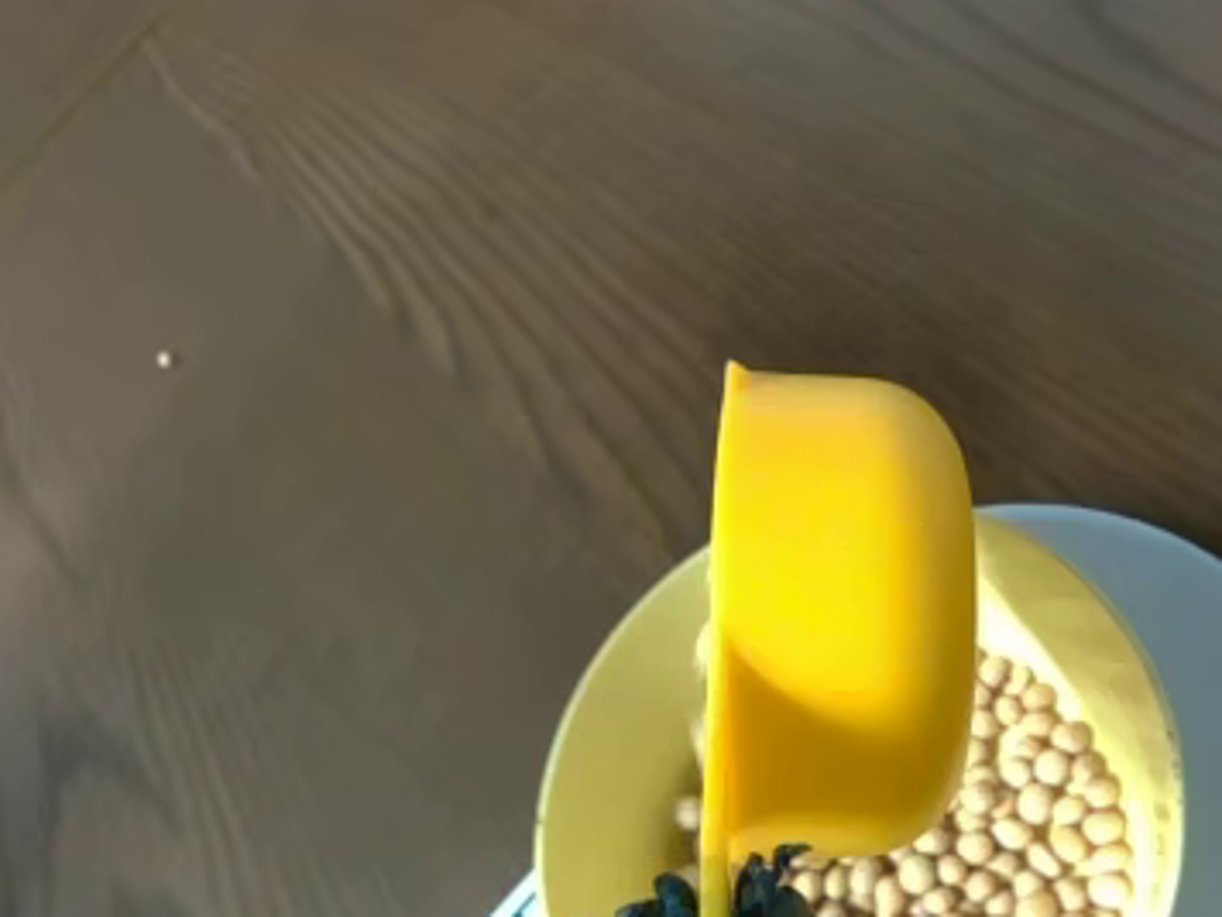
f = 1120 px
Lengthwise, the scoop at pixel 846,589 comes in at around 62 millimetres.
Side to side, the width of the scoop at pixel 846,589 is about 31 millimetres.
In the depth comparison of the pale yellow bowl at pixel 623,764 and the scoop at pixel 846,589, the closer one is the scoop.
